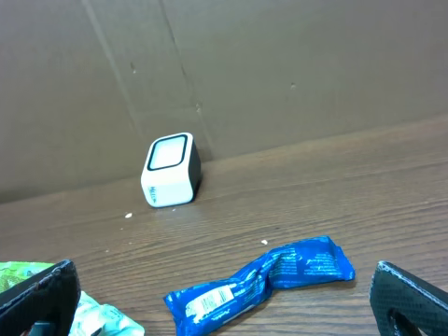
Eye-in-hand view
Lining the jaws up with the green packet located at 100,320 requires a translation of 11.4 centimeters to the left and 17.4 centimeters down.
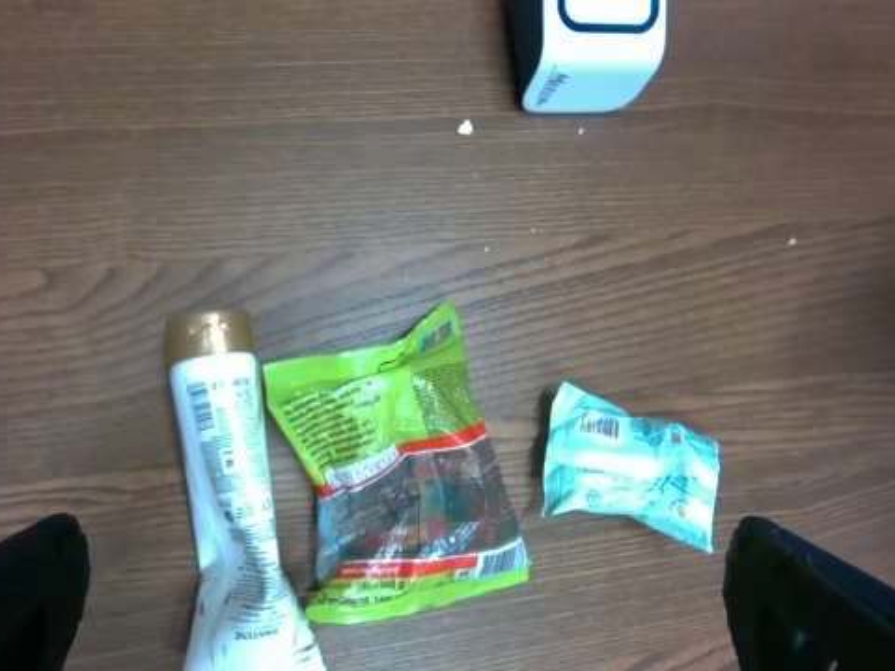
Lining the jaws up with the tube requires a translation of 7.3 centimeters to the left and 19.6 centimeters down.
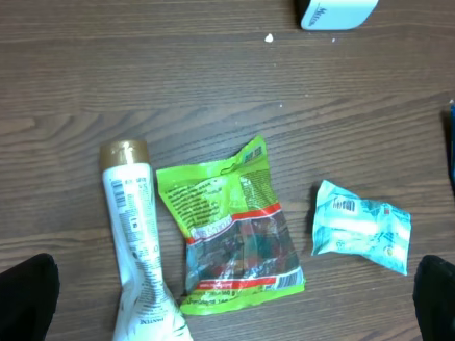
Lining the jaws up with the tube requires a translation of 7.2 centimeters to the left and 19.1 centimeters down.
